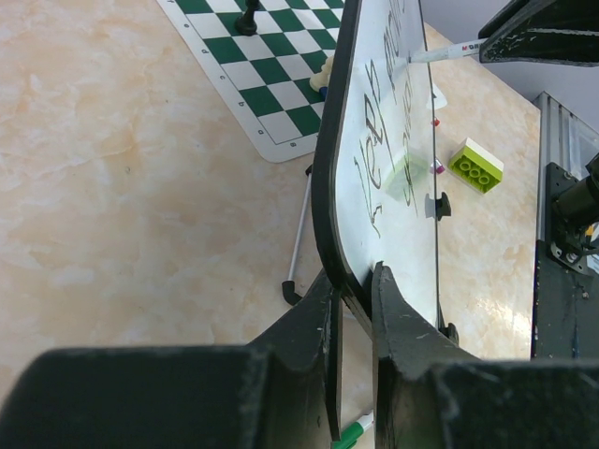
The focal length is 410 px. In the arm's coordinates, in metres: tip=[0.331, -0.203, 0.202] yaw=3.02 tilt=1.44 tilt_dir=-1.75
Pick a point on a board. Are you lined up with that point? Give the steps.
Board: pixel (259, 67)
Spot straight below the gripper: (247, 375)
Gap right in the picture ~ -0.034 m (measured in the arm's xy plane; from this camera angle, the point appears right of the landing spot)
Gap up in the picture ~ 0.329 m
Picture right, in the arm's axes = (cos(yaw), sin(yaw)) = (cos(3.02), sin(3.02)) = (-0.993, 0.121)
Picture up, in the arm's axes = (-sin(yaw), cos(yaw)) = (-0.121, -0.993)
Move = gap right * picture right + gap up * picture up = -0.034 * (-0.993, 0.121) + 0.329 * (-0.121, -0.993) = (-0.006, -0.331) m
Target = tip + move = (0.331, -0.203) + (-0.006, -0.331) = (0.325, -0.534) m
Length of the move = sqrt((-0.006)**2 + (-0.331)**2) = 0.331 m
Lined up (within 0.02 m)? 0.331 >= 0.02, so no
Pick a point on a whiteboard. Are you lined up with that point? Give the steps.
Whiteboard: pixel (374, 222)
Spot straight below the gripper: (247, 375)
Gap right in the picture ~ 0.005 m
Gap up in the picture ~ 0.022 m
Picture right, in the arm's axes = (cos(yaw), sin(yaw)) = (cos(3.02), sin(3.02)) = (-0.993, 0.121)
Picture up, in the arm's axes = (-sin(yaw), cos(yaw)) = (-0.121, -0.993)
Move = gap right * picture right + gap up * picture up = 0.005 * (-0.993, 0.121) + 0.022 * (-0.121, -0.993) = (-0.008, -0.021) m
Target = tip + move = (0.331, -0.203) + (-0.008, -0.021) = (0.323, -0.224) m
Length of the move = sqrt((-0.008)**2 + (-0.021)**2) = 0.022 m
Lined up (within 0.02 m)? 0.022 >= 0.02, so no
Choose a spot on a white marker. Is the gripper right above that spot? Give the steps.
White marker: pixel (458, 50)
Spot straight below the gripper: (247, 375)
Gap right in the picture ~ 0.090 m
Gap up in the picture ~ 0.206 m
Picture right, in the arm's axes = (cos(yaw), sin(yaw)) = (cos(3.02), sin(3.02)) = (-0.993, 0.121)
Picture up, in the arm's axes = (-sin(yaw), cos(yaw)) = (-0.121, -0.993)
Move = gap right * picture right + gap up * picture up = 0.090 * (-0.993, 0.121) + 0.206 * (-0.121, -0.993) = (-0.114, -0.194) m
Target = tip + move = (0.331, -0.203) + (-0.114, -0.194) = (0.217, -0.397) m
Length of the move = sqrt((-0.114)**2 + (-0.194)**2) = 0.225 m
Lined up (within 0.02 m)? 0.225 >= 0.02, so no
